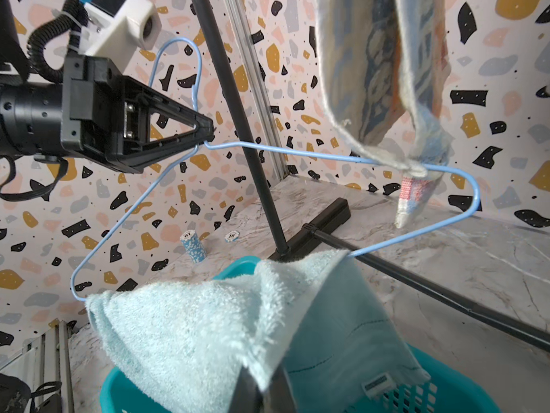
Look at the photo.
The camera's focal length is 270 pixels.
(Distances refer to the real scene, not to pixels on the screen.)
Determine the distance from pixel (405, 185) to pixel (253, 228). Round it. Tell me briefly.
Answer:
56 centimetres
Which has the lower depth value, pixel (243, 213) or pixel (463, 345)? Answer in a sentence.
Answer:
Pixel (463, 345) is closest.
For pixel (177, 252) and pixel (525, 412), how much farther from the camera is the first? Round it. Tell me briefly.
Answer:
49 centimetres farther.
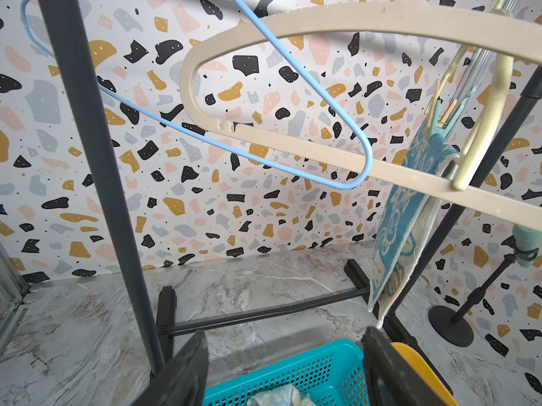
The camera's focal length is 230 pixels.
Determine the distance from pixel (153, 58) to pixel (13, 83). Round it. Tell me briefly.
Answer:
21 centimetres
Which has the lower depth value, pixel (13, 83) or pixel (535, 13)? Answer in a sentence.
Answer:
Pixel (13, 83) is closest.
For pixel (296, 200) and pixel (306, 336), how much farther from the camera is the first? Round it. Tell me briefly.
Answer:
15 centimetres farther.
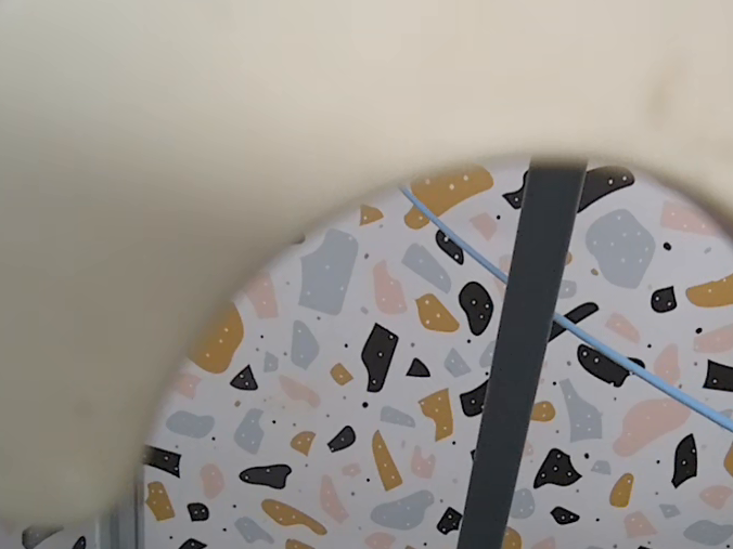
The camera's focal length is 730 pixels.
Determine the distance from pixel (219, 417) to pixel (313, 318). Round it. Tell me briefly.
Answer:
12 centimetres
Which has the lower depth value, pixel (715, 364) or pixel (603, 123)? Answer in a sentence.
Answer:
Pixel (603, 123) is closest.
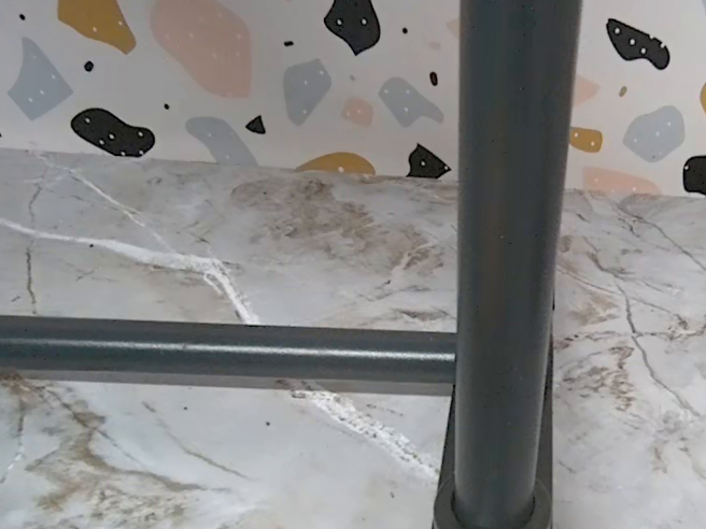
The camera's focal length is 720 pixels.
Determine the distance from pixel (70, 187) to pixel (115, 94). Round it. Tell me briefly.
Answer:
8 centimetres
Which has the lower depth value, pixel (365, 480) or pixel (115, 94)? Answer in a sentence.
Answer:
Pixel (365, 480) is closest.
